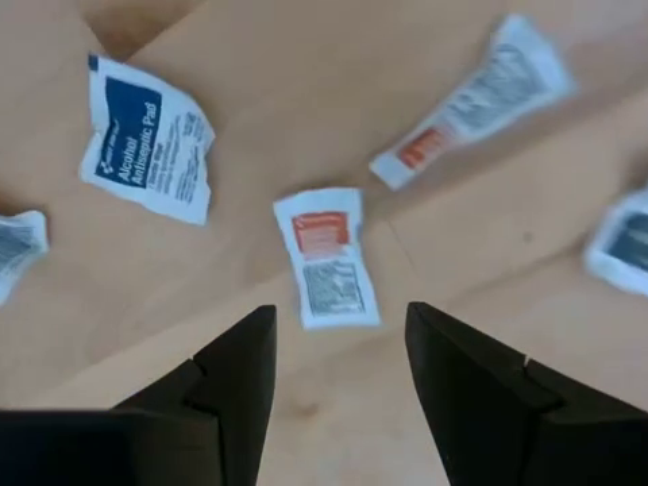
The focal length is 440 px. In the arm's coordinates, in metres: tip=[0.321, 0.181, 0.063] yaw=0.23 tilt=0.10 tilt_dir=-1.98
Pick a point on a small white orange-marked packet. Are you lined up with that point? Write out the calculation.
Small white orange-marked packet: pixel (328, 257)
Spot straight below the gripper: (335, 225)
Offset right in the image ≈ -0.002 m
Offset up in the image ≈ -0.014 m
Image right, in the arm's axes = (cos(yaw), sin(yaw)) = (cos(0.23), sin(0.23)) = (0.974, 0.228)
Image up, in the arm's axes = (-sin(yaw), cos(yaw)) = (-0.228, 0.974)
Move = offset right × image right + offset up × image up = -0.002 × (0.974, 0.228) + (-0.014) × (-0.228, 0.974) = (0.001, -0.014) m
Goal = tip + move = (0.321, 0.181) + (0.001, -0.014) = (0.322, 0.167) m
Length of the move = √(0.001² + (-0.014)²) = 0.014 m
Lined up (within 0.02 m)? 0.014 < 0.02, so yes
